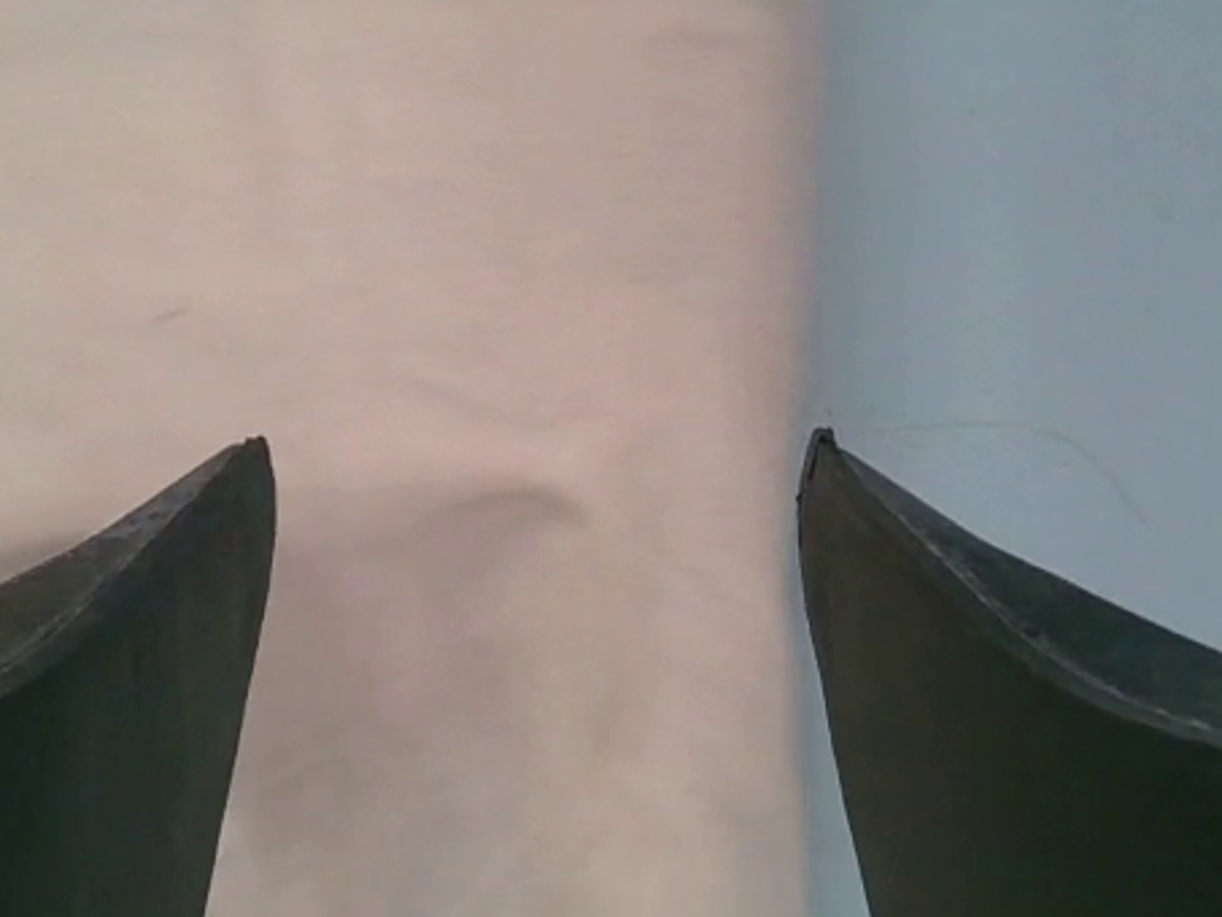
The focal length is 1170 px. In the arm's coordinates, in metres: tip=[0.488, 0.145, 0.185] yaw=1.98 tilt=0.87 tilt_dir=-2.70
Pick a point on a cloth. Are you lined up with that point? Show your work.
Cloth: at (63, 101)
Spot straight below the gripper: (562, 391)
Error right in the picture ≈ -0.120 m
Error up in the picture ≈ 0.071 m
Picture right, in the arm's axes = (cos(yaw), sin(yaw)) = (cos(1.98), sin(1.98)) = (-0.398, 0.917)
Picture up, in the arm's axes = (-sin(yaw), cos(yaw)) = (-0.917, -0.398)
Move = error right * picture right + error up * picture up = -0.120 * (-0.398, 0.917) + 0.071 * (-0.917, -0.398) = (-0.017, -0.138) m
Goal = tip + move = (0.488, 0.145) + (-0.017, -0.138) = (0.471, 0.007) m
Distance to move = sqrt((-0.017)^2 + (-0.138)^2) = 0.139 m
Lined up (within 0.02 m)? 0.139 >= 0.02, so no
